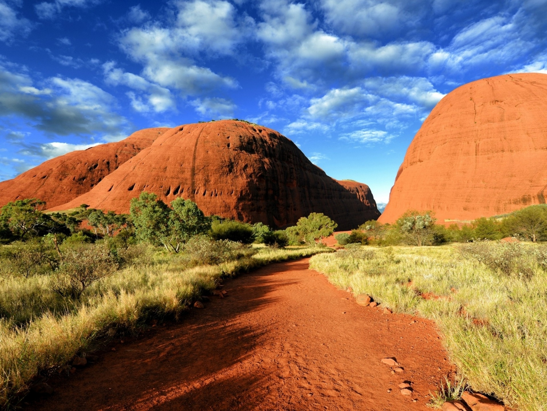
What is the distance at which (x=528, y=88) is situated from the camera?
3812 cm

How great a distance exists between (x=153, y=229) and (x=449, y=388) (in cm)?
1786

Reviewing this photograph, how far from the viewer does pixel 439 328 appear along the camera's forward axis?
4133 millimetres

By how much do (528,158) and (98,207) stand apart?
7030 centimetres

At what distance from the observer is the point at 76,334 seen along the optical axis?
3592 millimetres

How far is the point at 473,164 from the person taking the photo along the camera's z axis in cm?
3731

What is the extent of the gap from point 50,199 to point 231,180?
1728 inches

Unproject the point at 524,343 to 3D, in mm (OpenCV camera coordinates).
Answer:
(3222, 1765, 2988)

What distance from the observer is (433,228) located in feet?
87.8

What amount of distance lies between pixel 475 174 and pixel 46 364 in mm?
48977

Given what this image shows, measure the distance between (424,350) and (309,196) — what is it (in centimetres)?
5669

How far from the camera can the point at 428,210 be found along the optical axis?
122ft

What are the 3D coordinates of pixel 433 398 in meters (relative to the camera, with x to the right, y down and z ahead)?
(1.69, 2.04, 2.46)

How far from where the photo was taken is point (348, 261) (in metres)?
11.2

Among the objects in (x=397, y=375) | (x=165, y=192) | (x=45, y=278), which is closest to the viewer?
(x=397, y=375)

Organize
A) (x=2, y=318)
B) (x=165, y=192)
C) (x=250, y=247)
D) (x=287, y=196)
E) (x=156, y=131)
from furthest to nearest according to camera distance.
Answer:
(x=156, y=131), (x=287, y=196), (x=165, y=192), (x=250, y=247), (x=2, y=318)

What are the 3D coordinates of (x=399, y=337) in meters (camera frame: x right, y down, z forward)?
(2.24, 2.33, 4.12)

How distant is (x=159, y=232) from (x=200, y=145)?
3489cm

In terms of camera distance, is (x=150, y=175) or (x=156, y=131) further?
(x=156, y=131)

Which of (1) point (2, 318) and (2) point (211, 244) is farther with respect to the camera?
(2) point (211, 244)

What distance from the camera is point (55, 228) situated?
31.0 m

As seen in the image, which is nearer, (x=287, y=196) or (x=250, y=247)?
(x=250, y=247)

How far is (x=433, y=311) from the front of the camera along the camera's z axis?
474cm
